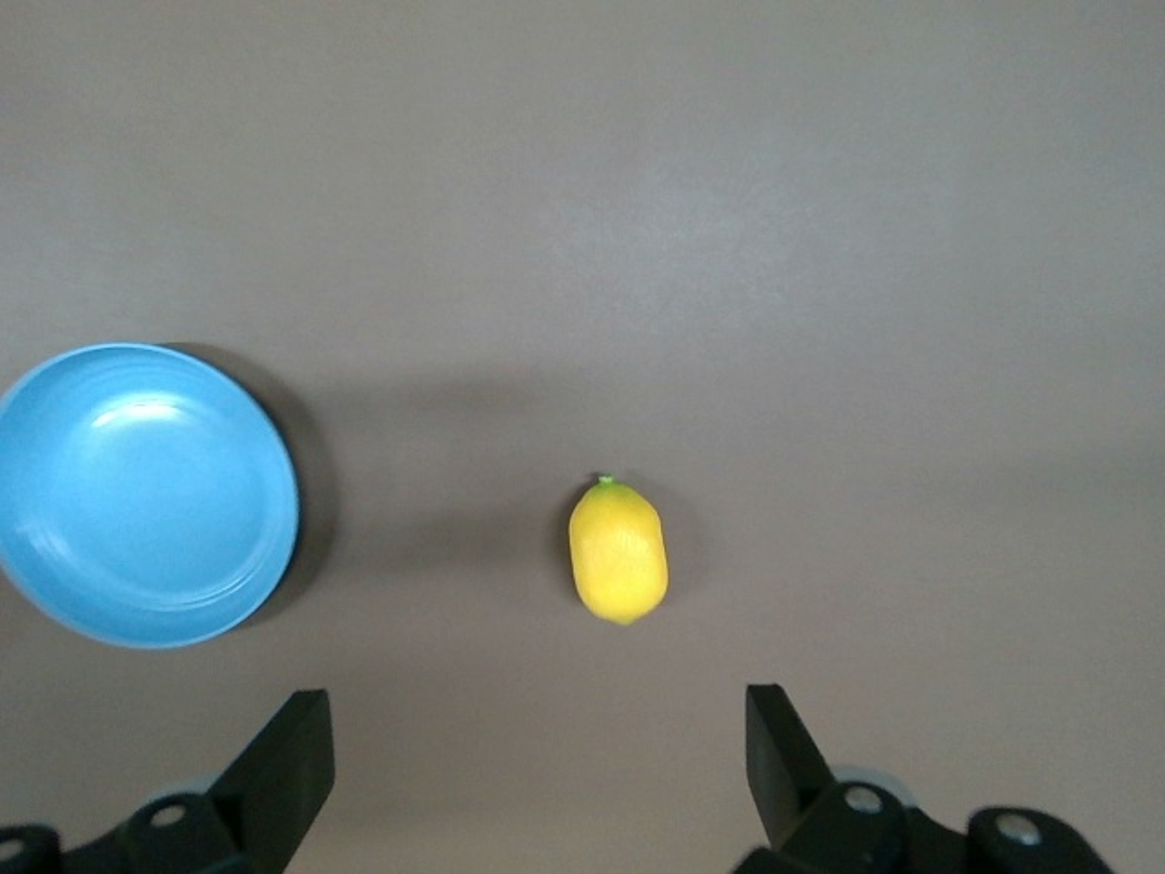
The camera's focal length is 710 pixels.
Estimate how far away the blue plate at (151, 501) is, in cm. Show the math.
Physical span ≈ 20.0 cm
Opposite edges: (149, 346), (149, 647)
Span in pixels = 647 - 346 = 301 px
Depth = focal length * physical span / span in pixels = 710 * 20.0 / 301 = 47.2 cm
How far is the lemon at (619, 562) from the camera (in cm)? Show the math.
Physical span ≈ 9.3 cm
Opposite edges: (607, 475), (628, 623)
Span in pixels = sqrt((628 - 607)^2 + (623 - 475)^2) = 149 px
Depth = focal length * physical span / span in pixels = 710 * 9.3 / 149 = 44.3 cm
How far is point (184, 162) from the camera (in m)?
0.437
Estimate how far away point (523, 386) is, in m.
0.461
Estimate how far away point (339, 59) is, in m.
0.427
